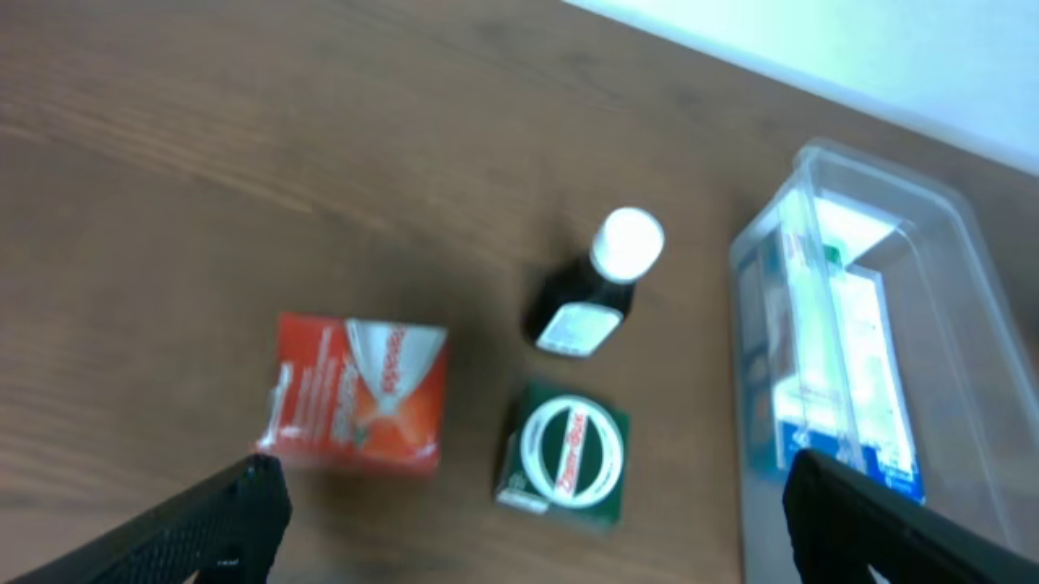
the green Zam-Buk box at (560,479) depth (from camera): 269 millimetres
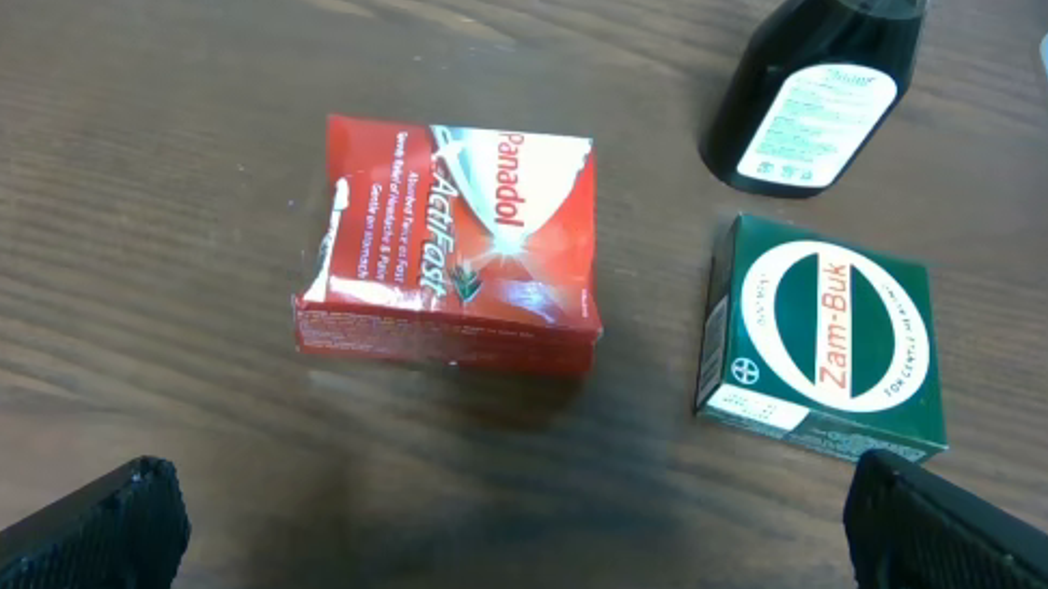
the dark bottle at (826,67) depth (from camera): 210 millimetres
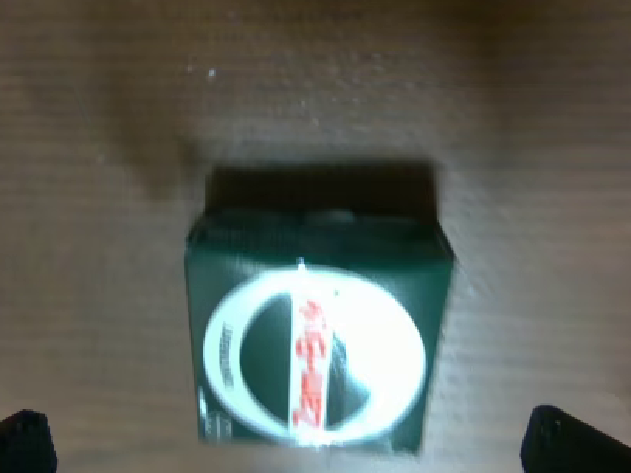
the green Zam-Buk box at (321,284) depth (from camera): 115 millimetres
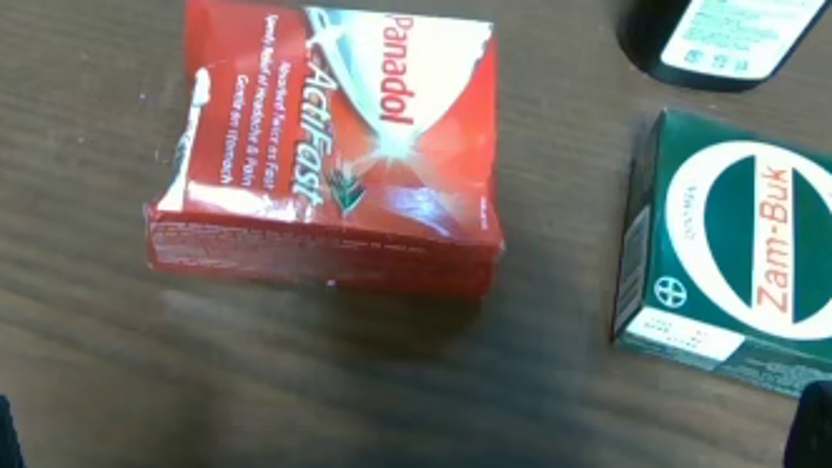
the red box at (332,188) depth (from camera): 192 millimetres
